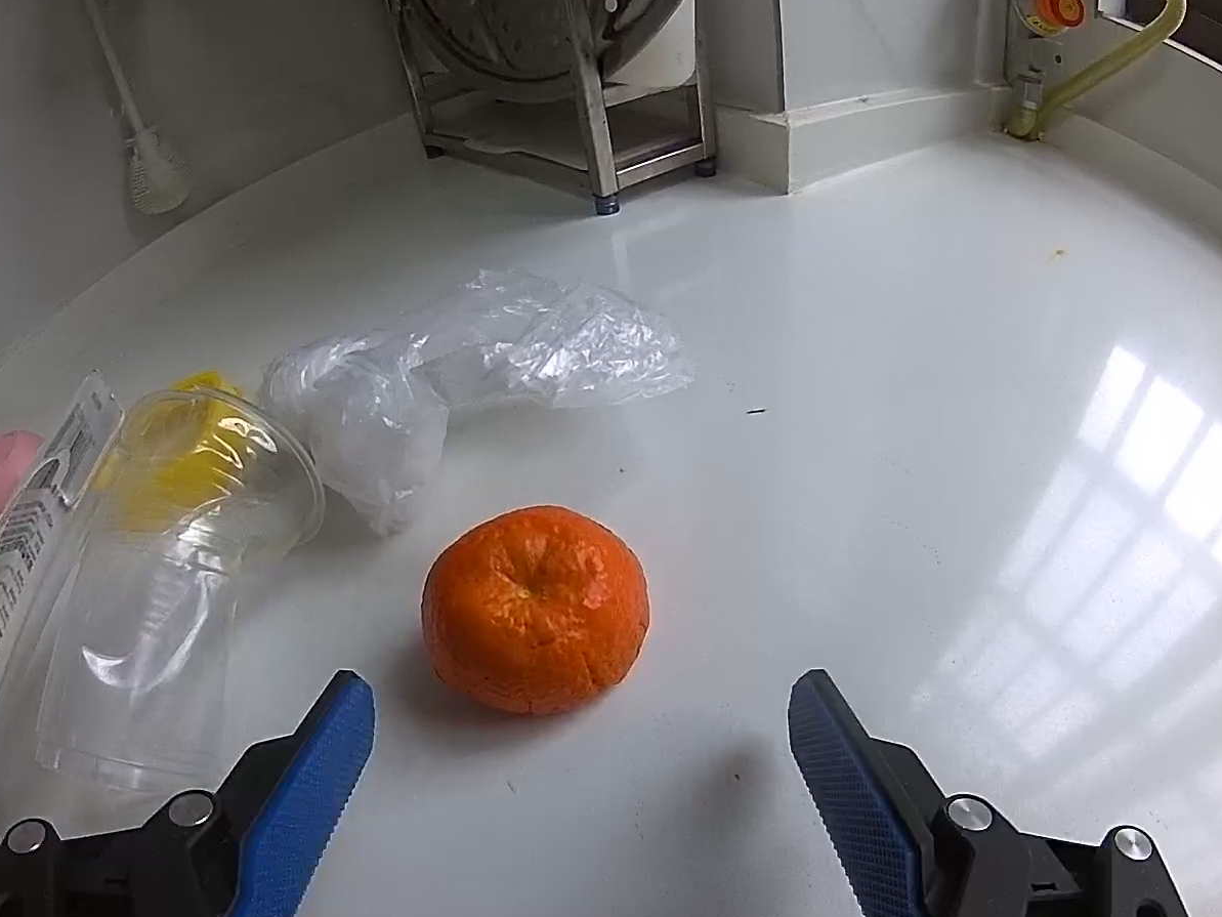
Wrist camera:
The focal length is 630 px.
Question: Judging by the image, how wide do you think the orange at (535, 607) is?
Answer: 4.6 centimeters

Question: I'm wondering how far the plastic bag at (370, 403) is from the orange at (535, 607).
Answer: 7.1 centimeters

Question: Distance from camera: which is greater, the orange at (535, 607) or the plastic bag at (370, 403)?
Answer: the plastic bag

